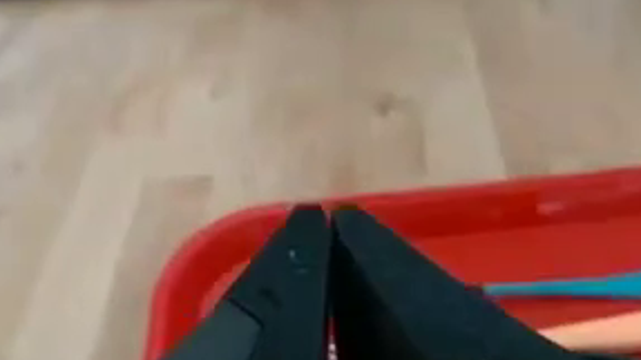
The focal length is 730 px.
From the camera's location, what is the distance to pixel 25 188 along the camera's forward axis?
19.30 inches

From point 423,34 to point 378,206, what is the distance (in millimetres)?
220

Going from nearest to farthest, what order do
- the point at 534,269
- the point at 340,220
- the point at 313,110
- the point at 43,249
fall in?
the point at 340,220
the point at 534,269
the point at 43,249
the point at 313,110

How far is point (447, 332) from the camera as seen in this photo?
6.9 centimetres

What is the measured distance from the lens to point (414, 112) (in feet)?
1.698

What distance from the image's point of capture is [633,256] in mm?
410

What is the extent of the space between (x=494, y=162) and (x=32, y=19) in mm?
458

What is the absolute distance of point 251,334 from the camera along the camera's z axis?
68mm

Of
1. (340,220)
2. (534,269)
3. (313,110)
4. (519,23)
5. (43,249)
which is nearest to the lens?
(340,220)

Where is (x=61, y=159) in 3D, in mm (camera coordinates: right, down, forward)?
(-188, -15, 510)

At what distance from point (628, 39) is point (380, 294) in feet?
1.798

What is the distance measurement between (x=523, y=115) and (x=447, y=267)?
149 mm

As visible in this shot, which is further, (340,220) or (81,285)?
(81,285)

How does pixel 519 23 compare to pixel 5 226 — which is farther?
pixel 519 23

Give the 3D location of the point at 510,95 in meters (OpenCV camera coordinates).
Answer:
(0.134, -0.061, 0.524)

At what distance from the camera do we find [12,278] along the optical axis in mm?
430

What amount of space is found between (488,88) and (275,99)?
155 millimetres

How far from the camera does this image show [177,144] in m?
0.513

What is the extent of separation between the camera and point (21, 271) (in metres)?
0.434

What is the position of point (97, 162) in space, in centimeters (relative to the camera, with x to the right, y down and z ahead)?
(-16.0, -1.3, 50.5)

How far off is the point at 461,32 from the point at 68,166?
32.5 cm

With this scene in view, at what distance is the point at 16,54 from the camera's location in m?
0.622

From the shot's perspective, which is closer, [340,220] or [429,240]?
[340,220]
